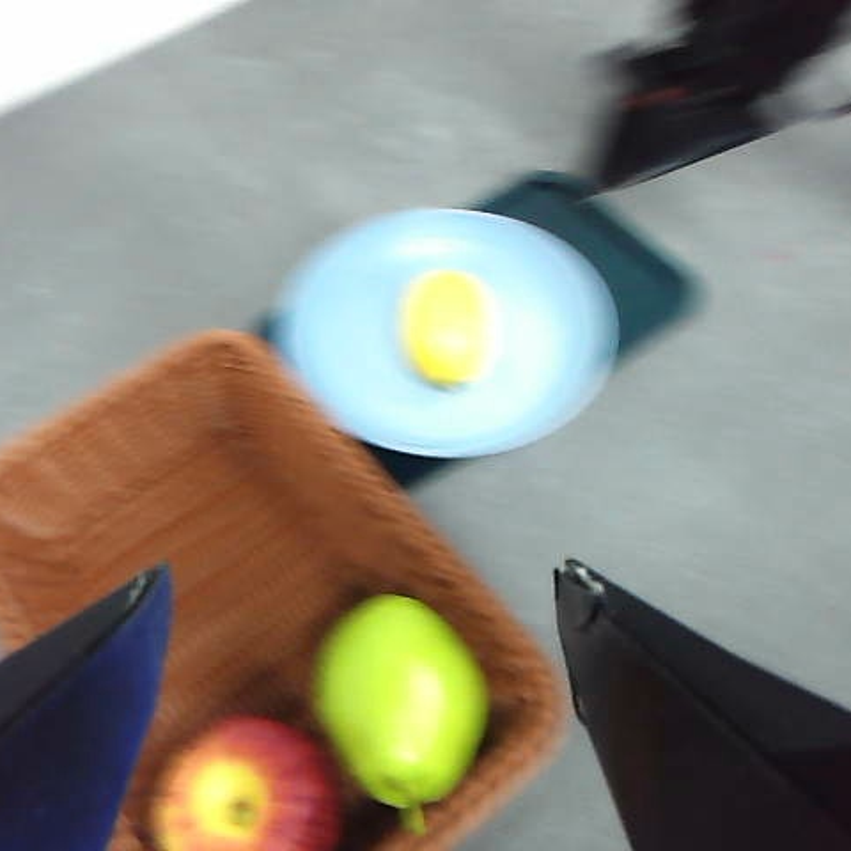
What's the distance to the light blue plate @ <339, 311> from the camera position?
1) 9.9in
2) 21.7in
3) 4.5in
2) 21.7in
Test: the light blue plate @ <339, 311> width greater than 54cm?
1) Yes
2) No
2) No
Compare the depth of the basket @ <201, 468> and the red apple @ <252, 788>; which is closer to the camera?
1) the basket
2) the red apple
2) the red apple
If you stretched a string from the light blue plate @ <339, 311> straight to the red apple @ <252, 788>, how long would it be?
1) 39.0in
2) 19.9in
2) 19.9in
